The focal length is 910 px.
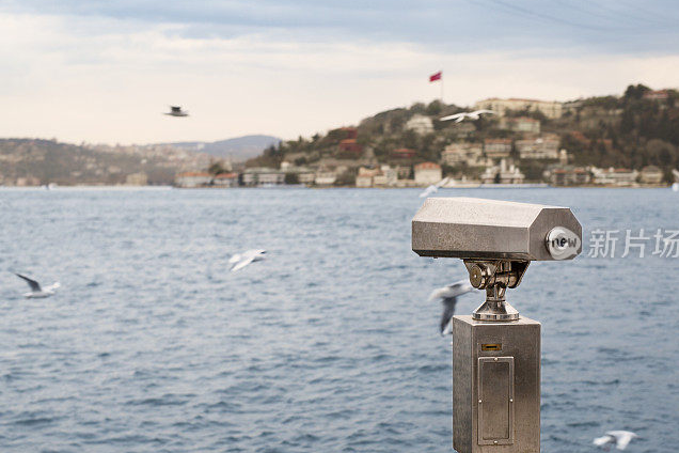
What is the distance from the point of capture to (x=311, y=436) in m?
14.4

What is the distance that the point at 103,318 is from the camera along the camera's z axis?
100ft

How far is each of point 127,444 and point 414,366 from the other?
26.2 feet

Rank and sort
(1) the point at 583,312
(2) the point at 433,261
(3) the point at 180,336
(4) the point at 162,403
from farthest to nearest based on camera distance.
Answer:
1. (2) the point at 433,261
2. (1) the point at 583,312
3. (3) the point at 180,336
4. (4) the point at 162,403

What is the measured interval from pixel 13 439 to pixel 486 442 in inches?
556

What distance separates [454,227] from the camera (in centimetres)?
230

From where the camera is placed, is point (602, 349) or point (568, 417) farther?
point (602, 349)

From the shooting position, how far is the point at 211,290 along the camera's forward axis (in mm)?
39646

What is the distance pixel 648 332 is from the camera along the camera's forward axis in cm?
2674

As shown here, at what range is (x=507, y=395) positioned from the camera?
7.77 feet

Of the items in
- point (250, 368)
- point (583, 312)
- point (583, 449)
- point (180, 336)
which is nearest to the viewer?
point (583, 449)

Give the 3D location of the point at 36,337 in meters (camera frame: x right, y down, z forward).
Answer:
(-8.83, 3.23, 26.58)

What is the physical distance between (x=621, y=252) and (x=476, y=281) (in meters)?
59.8

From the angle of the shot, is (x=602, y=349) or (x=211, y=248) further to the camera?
(x=211, y=248)

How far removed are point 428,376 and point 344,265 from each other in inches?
1212

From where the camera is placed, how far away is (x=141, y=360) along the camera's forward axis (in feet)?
72.8

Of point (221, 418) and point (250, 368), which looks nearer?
point (221, 418)

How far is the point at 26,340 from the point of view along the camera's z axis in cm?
2581

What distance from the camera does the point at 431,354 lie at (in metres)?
22.1

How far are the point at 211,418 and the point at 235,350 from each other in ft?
24.7

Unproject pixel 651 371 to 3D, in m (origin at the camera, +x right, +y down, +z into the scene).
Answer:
(7.13, 3.30, 20.47)

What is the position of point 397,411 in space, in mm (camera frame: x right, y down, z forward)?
(1034, 3292, 16018)

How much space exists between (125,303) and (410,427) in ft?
72.5
